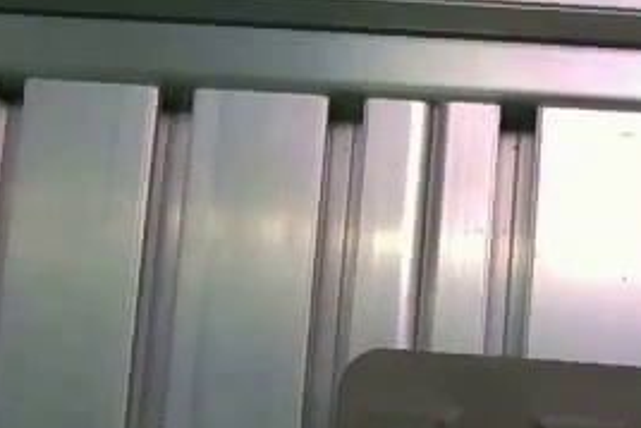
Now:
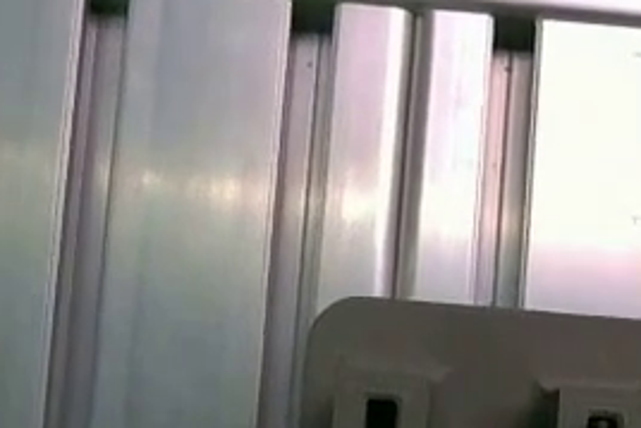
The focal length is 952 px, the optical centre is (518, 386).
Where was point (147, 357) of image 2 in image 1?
[207, 400]
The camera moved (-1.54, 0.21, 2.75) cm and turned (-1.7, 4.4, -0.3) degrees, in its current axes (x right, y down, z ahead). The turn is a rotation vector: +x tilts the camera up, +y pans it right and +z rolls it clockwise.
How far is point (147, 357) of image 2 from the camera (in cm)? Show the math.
In image 1: (207, 400)
Lens distortion: small
Corrected for the turn = (207, 400) rotated by (1.7, -4.4, 0.3) degrees = (124, 370)
Parallax in x = 124 - 147 = -23 px
Pixels from centre = 124 - 518 = -394 px
Depth = (focal length * move right - pixels from centre * move ahead) / parallax = (952 * (-1.54) - (-394) * 2.75) / (-23) = (-1466.08 - (-1083.5)) / (-23) = -382.58 / (-23) = 16.6 cm
